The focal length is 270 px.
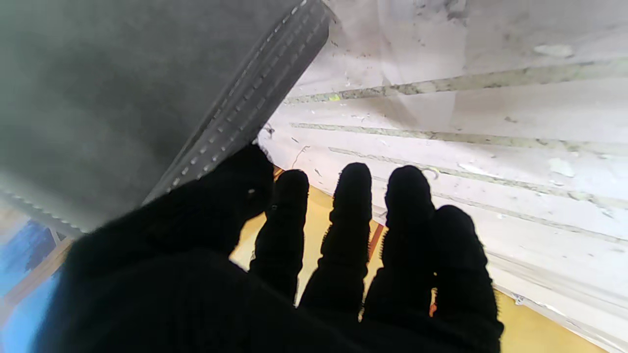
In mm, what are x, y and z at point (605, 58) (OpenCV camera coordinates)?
(108, -44, 96)

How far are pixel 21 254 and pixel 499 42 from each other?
3.467ft

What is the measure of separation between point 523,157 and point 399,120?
3.19 inches

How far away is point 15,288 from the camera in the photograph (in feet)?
2.082

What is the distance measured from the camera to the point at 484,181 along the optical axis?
0.661 feet

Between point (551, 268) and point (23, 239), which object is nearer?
point (551, 268)

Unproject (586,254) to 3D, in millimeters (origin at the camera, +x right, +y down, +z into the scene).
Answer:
(209, 57, 201)

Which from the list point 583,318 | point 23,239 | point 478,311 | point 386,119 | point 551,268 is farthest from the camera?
point 23,239

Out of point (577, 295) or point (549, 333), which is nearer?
point (577, 295)

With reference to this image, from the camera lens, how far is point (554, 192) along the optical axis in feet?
0.545

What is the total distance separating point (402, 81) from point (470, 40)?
0.161ft

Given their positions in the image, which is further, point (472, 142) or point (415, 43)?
point (472, 142)

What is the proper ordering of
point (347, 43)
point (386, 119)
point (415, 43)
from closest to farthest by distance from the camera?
point (415, 43)
point (347, 43)
point (386, 119)

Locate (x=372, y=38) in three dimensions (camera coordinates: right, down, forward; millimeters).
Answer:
(35, -81, 154)

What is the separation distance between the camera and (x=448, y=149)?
0.196 metres

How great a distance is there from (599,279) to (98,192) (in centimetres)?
35.3

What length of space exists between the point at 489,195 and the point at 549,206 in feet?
0.127

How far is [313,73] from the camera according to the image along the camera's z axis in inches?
8.74

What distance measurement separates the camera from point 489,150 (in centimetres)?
17.1

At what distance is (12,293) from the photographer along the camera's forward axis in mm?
629

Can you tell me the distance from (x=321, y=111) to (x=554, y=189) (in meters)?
0.190

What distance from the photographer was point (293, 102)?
0.291 m

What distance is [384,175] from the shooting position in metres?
0.306
